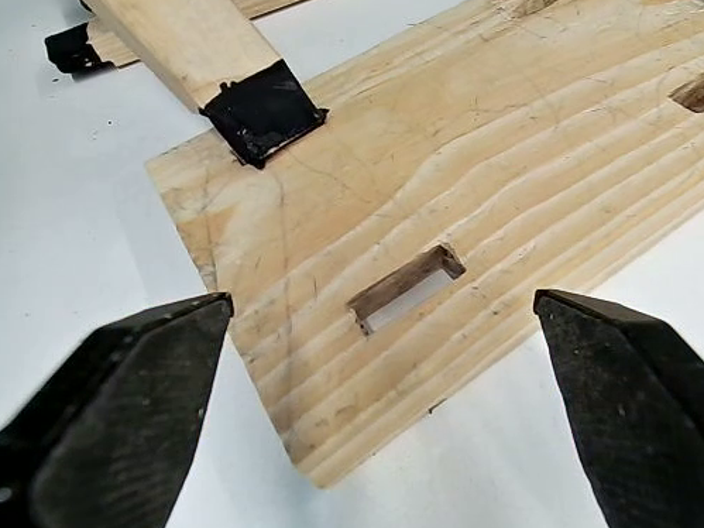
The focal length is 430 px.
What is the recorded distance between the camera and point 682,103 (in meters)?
0.166

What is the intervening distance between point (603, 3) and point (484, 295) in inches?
6.69

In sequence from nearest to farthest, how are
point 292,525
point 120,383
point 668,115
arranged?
point 120,383 → point 292,525 → point 668,115

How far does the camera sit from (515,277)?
0.448 feet

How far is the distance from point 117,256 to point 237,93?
3.22 inches

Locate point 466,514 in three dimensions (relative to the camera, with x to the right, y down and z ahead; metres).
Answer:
(0.032, 0.070, 0.113)

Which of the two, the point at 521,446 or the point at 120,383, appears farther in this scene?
the point at 521,446

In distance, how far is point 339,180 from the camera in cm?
16.3

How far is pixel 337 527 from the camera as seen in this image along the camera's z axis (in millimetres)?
117

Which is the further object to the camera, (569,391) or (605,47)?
(605,47)

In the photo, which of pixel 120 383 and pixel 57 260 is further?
pixel 57 260

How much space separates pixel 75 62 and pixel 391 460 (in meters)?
0.294

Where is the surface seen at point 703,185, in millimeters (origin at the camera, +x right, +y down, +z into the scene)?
(127, -28, 151)

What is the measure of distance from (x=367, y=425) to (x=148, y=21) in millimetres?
173

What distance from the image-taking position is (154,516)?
0.224 feet

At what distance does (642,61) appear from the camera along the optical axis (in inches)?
7.06

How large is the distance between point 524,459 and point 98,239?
0.187 meters

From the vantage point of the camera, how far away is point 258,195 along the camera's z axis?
0.166 m

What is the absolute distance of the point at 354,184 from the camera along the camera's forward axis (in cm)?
16.0

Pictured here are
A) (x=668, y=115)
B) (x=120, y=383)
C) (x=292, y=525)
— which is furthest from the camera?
(x=668, y=115)

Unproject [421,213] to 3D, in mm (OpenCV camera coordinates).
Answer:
(24, -17, 150)

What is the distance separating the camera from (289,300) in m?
0.138

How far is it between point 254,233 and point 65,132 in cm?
16.2
